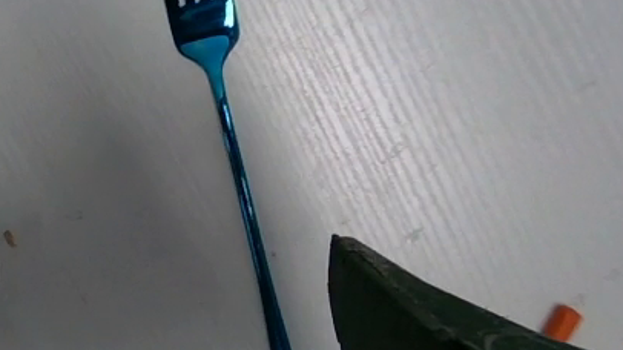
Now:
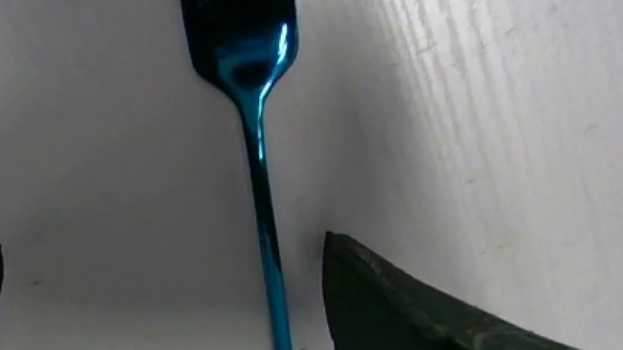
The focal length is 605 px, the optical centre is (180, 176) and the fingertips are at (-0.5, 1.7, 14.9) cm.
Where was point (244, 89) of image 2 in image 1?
[209, 59]
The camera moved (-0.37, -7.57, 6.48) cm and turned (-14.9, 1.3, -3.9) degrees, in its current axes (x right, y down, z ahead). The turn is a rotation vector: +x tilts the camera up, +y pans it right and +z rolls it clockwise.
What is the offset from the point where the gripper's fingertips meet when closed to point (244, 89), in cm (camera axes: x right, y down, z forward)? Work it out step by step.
Same point in image 1: (209, 59)
Lens distortion: small
With the camera's turn undone = (209, 59) rotated by (14.9, -1.3, 3.9) degrees = (211, -115)
Shift in y = -115 - 89 = -204 px
Pixels from centre = -115 - 176 = -291 px
Depth = (focal length · move down - pixels from centre · move ahead) / shift = (605 · (-7.57) - (-291) · 6.48) / (-204) = (-4579.85 - (-1885.68)) / (-204) = -2694.17 / (-204) = 13.2 cm
Right of the camera = (x - centre x) · depth / focal length = (244 - 180) · 13.2 / 605 = 1.4 cm
Down from the camera = (y - centre y) · depth / focal length = (89 - 176) · 13.2 / 605 = -1.9 cm
Offset = (right, down, depth) - fingertips = (1.4, -1.9, 13.2) - (-0.5, 1.7, 14.9) = (1.9, -3.6, -1.7) cm
Would closing now pinch that exact spot? no
